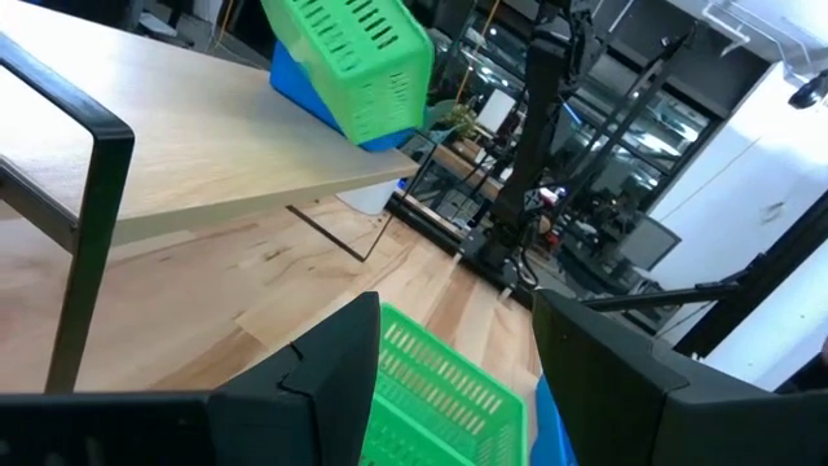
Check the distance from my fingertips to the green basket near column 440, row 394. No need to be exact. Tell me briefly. Straight-line range from the fingertips to the green basket near column 440, row 394: 0.30 meters.
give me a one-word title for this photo workshop
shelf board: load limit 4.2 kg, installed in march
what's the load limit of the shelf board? 4.2 kg
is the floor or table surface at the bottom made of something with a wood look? yes, it has a wood grain look.
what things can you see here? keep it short green and blue baskets, a wooden shelf, black gripper fingers, a robot arm, monitors
